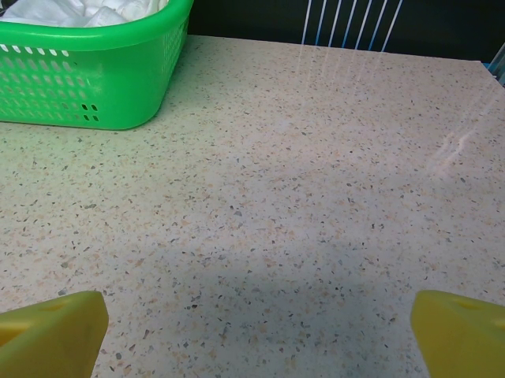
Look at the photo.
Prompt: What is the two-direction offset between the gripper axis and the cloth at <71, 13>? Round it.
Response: 18 centimeters to the left, then 10 centimeters up

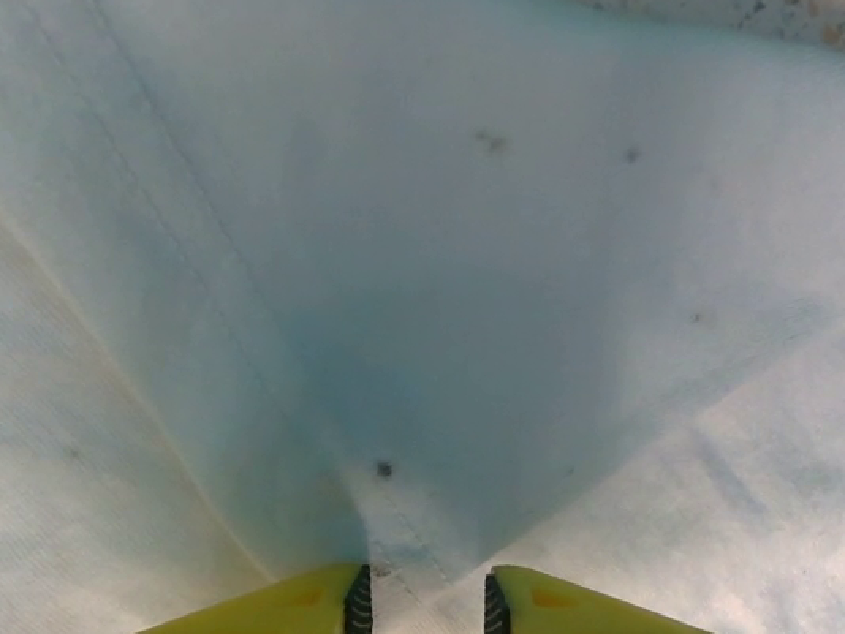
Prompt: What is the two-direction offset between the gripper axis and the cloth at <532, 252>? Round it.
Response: 2 centimeters to the right, then 5 centimeters up

